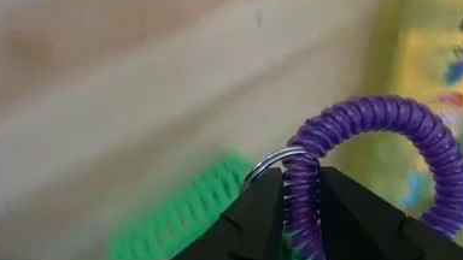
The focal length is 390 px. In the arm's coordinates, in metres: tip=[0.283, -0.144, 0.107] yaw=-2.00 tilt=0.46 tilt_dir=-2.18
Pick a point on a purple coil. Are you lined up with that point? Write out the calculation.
Purple coil: pixel (368, 113)
Spot straight below the gripper: (302, 181)
Offset right in the picture ≈ 0.021 m
Offset up in the picture ≈ 0.017 m
Picture right, in the arm's axes = (cos(yaw), sin(yaw)) = (cos(-2.00), sin(-2.00)) = (-0.416, -0.909)
Picture up, in the arm's axes = (-sin(yaw), cos(yaw)) = (0.909, -0.416)
Move = offset right · picture right + offset up · picture up = 0.021 · (-0.416, -0.909) + 0.017 · (0.909, -0.416) = (0.007, -0.026) m
New position = tip + move = (0.283, -0.144) + (0.007, -0.026) = (0.290, -0.170) m
Length of the move = √(0.007² + (-0.026)²) = 0.027 m
Lined up (within 0.02 m)? 0.027 ≥ 0.02, so no
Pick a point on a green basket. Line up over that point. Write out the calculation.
Green basket: pixel (199, 200)
Spot straight below the gripper: (302, 181)
Offset right in the picture ≈ -0.006 m
Offset up in the picture ≈ -0.068 m
Picture right, in the arm's axes = (cos(yaw), sin(yaw)) = (cos(-2.00), sin(-2.00)) = (-0.416, -0.909)
Picture up, in the arm's axes = (-sin(yaw), cos(yaw)) = (0.909, -0.416)
Move = offset right · picture right + offset up · picture up = -0.006 · (-0.416, -0.909) + (-0.068) · (0.909, -0.416) = (-0.059, 0.034) m
New position = tip + move = (0.283, -0.144) + (-0.059, 0.034) = (0.224, -0.110) m
Length of the move = √((-0.059)² + 0.034²) = 0.068 m
Lined up before the move (within 0.02 m)? 0.068 ≥ 0.02, so no
